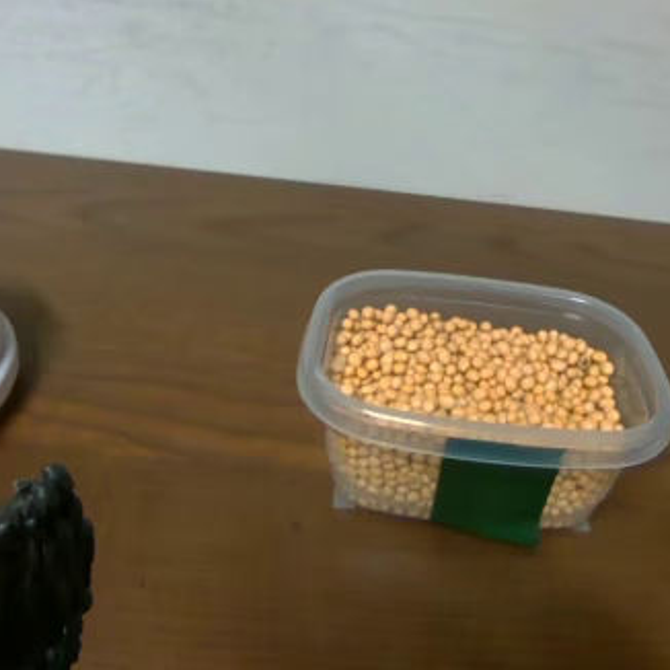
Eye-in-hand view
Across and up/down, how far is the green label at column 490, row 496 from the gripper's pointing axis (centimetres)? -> 3.4 right and 11.7 down
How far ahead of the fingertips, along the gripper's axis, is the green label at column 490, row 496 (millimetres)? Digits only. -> 144
